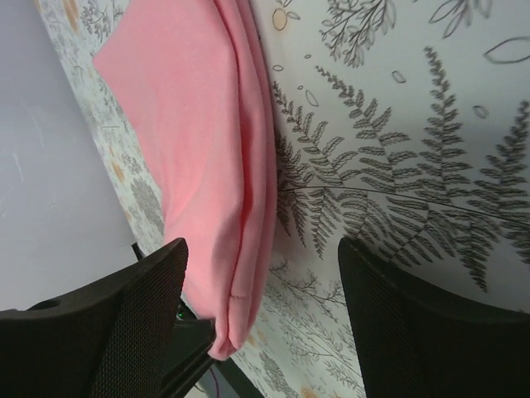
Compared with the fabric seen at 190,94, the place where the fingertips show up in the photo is lower.
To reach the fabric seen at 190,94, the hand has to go left.
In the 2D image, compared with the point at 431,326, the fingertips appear higher.
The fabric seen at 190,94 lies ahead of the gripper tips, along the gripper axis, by 7.9 centimetres.
